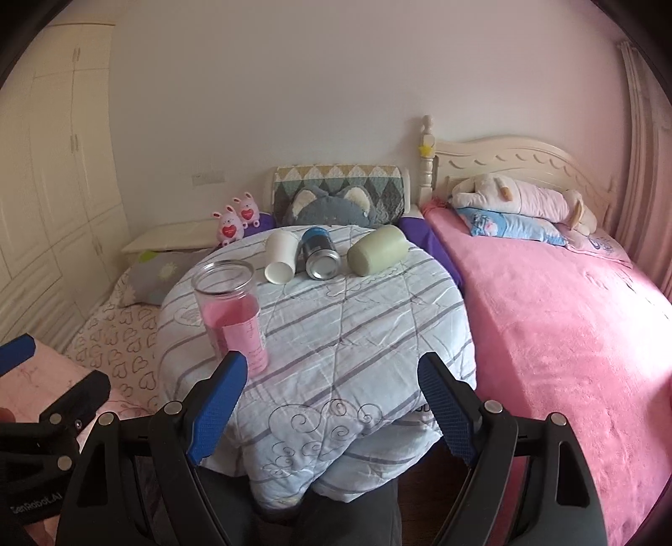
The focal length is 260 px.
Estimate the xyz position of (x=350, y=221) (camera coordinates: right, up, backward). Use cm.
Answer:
(8.5, 29.3, -111.7)

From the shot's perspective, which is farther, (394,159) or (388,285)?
(394,159)

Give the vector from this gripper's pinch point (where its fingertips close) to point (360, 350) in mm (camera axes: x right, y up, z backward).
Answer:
(35, -43, -192)

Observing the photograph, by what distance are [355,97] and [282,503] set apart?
5.161ft

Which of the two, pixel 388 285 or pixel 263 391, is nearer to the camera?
pixel 263 391

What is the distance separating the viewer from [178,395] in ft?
0.970

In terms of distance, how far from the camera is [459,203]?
1.116 meters

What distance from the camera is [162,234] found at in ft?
4.865

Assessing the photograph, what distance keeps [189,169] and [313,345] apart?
5.397 ft

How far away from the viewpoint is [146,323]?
0.995 meters

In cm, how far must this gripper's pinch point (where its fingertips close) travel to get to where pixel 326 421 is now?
16.5

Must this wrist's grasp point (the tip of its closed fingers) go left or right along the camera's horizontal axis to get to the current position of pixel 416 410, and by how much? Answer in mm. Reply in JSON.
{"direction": "right", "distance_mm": 105}

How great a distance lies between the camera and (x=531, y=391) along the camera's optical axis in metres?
0.387

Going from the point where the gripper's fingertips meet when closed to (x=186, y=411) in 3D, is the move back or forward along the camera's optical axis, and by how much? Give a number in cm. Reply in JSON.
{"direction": "back", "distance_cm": 6.0}

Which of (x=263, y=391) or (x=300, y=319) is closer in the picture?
(x=263, y=391)

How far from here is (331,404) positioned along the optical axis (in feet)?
0.863

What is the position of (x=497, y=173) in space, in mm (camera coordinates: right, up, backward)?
(950, 656, -1153)

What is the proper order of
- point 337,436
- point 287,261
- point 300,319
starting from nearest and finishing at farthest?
point 337,436
point 300,319
point 287,261

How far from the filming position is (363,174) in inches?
47.61

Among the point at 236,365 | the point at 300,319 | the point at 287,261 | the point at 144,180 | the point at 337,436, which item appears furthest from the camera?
the point at 144,180

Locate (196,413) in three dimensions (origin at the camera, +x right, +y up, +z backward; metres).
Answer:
(-0.044, -0.041, -0.069)

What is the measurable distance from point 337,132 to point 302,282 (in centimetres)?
112.3

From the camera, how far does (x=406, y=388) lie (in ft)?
0.904

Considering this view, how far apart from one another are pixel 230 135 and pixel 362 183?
0.855m

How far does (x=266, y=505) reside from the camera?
30.4 centimetres

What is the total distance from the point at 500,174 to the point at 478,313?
104.1 cm

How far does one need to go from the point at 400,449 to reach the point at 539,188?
5.075 ft
